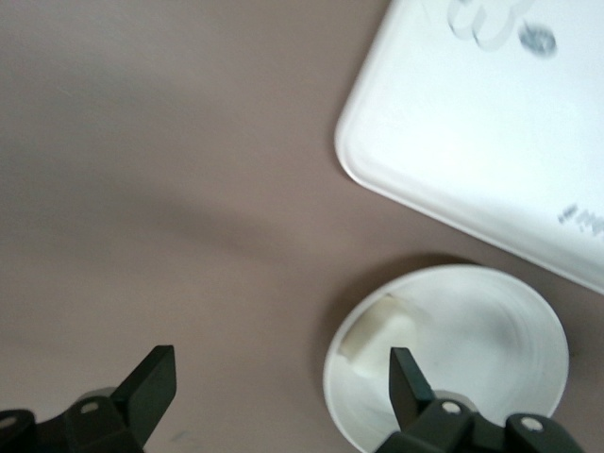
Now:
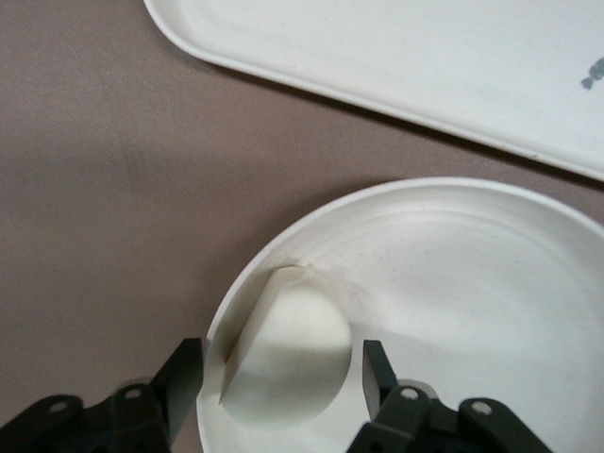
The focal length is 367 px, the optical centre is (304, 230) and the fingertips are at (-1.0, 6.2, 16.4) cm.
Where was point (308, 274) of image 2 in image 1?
[400, 306]
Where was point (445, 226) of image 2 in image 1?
[470, 289]
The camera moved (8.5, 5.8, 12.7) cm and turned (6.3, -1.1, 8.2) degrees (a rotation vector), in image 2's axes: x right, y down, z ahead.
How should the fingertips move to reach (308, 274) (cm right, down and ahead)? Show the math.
Same point in image 1: (400, 306)
Lens distortion: small
With the camera's turn undone = (400, 306) rotated by (-6.3, 1.1, -8.2) degrees = (423, 334)
Disparity in x = 423 - 308 = 115 px
Pixels from centre = 423 - 304 = 119 px
Depth = (focal length * move right - pixels from centre * move ahead) / disparity = (367 * 8.5 - 119 * 12.7) / 115 = (3119.5 - 1511.3) / 115 = 1608.2 / 115 = 14.0 cm
Right of the camera = (x - centre x) * depth / focal length = (308 - 304) * 14.0 / 367 = 0.2 cm
Down from the camera = (y - centre y) * depth / focal length = (274 - 230) * 14.0 / 367 = 1.7 cm
From the fingertips = (right, down, depth) - fingertips = (0.2, 1.7, 14.0) - (-1.0, 6.2, 16.4) = (1.2, -4.5, -2.4) cm
Between the fingers? no
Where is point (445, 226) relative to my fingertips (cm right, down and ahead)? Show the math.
Same point in image 1: (470, 289)
Lens distortion: small
With the camera's turn undone = (470, 289) rotated by (-6.3, 1.1, -8.2) degrees = (492, 306)
Disparity in y = 306 - 226 = 80 px
Pixels from centre = 306 - 230 = 76 px
Depth = (focal length * move down - pixels from centre * move ahead) / disparity = (367 * 5.8 - 76 * 12.7) / 80 = (2128.6 - 965.2) / 80 = 1163.4 / 80 = 14.5 cm
Right of the camera = (x - centre x) * depth / focal length = (445 - 304) * 14.5 / 367 = 5.6 cm
Down from the camera = (y - centre y) * depth / focal length = (226 - 230) * 14.5 / 367 = -0.2 cm
From the fingertips = (right, down, depth) - fingertips = (5.6, -0.2, 14.5) - (-1.0, 6.2, 16.4) = (6.6, -6.4, -1.9) cm
Between the fingers? no
